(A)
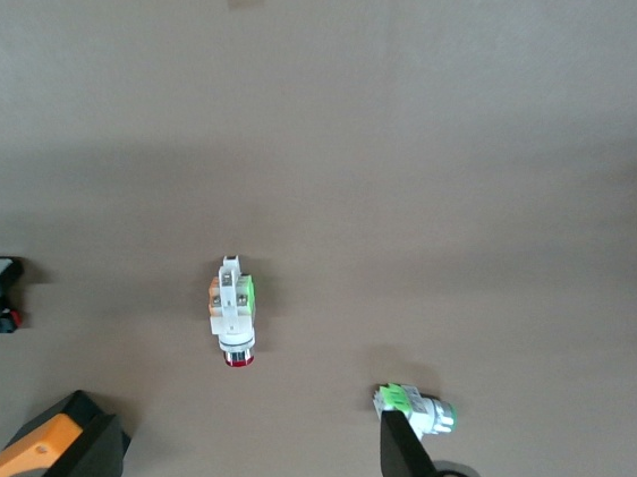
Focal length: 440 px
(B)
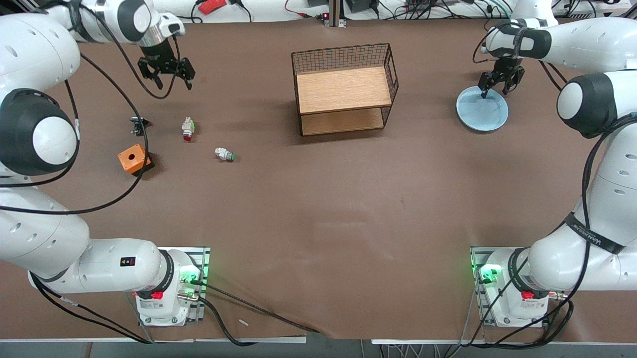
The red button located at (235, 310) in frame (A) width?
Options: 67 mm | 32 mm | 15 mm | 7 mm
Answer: 32 mm
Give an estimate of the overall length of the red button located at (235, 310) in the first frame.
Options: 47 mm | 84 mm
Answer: 84 mm
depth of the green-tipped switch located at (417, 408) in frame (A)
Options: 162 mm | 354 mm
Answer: 354 mm
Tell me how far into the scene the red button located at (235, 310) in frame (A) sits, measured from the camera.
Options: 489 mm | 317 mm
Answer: 317 mm
